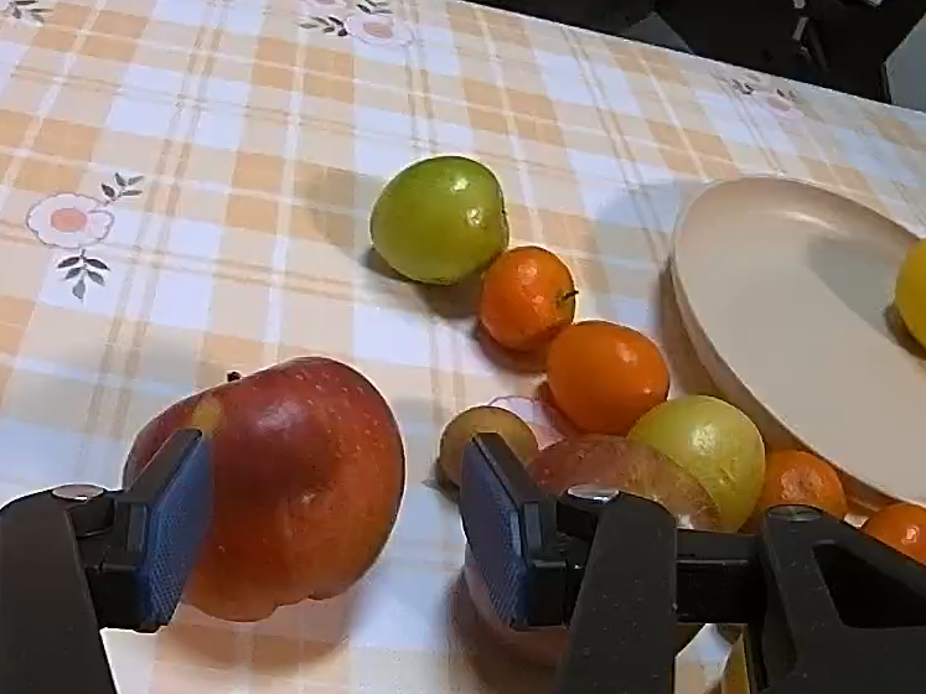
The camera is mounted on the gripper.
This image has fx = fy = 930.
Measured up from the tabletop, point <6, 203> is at 0.0 cm.
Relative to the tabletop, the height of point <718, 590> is 13.3 cm.
